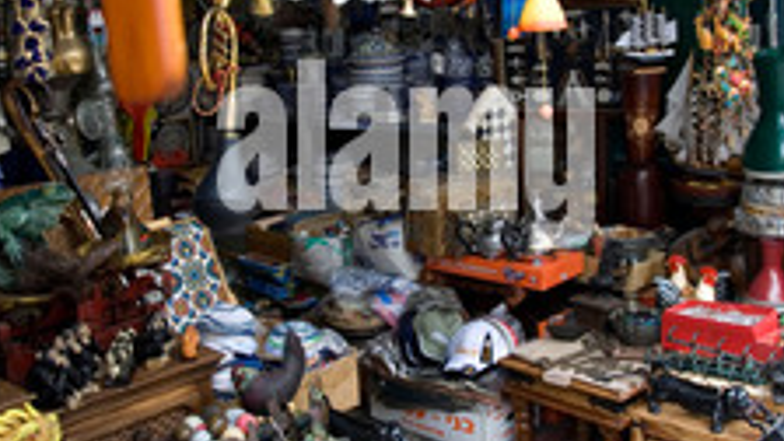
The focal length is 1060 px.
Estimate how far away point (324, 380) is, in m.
4.473
